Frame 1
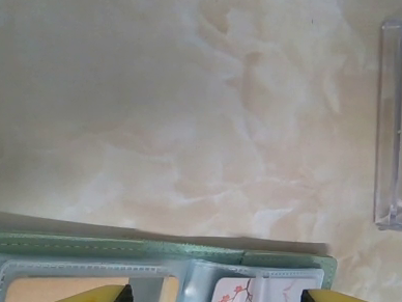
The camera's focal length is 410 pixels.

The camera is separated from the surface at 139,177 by 13.8 cm.
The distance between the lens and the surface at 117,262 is 13.0 cm.
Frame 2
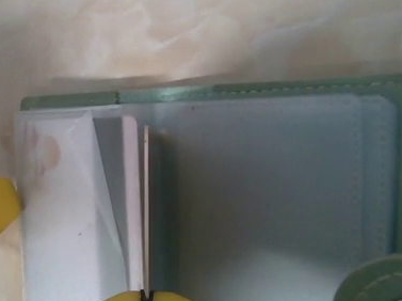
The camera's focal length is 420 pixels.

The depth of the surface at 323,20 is 11.2 cm.
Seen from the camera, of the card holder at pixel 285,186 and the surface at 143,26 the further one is the surface at 143,26.
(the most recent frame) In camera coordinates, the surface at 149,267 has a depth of 13.2 cm.
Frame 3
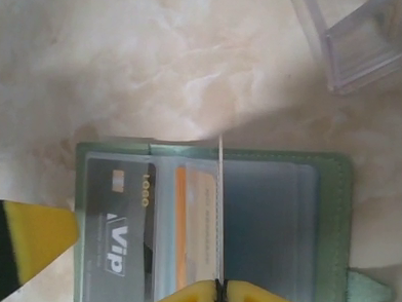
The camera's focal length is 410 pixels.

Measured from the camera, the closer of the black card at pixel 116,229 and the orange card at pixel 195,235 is the orange card.
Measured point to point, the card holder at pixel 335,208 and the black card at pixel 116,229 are 11.5 cm apart.
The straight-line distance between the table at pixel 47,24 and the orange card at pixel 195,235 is 18.6 cm.
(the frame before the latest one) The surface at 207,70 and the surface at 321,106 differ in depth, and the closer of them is the surface at 321,106.
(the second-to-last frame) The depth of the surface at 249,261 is 12.2 cm.
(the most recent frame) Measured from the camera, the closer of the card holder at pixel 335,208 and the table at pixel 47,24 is the card holder.
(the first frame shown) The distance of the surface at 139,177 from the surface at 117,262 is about 2.8 cm.
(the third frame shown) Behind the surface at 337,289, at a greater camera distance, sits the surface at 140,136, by 7.4 cm.
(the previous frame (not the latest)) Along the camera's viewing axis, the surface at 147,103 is 14.0 cm out.
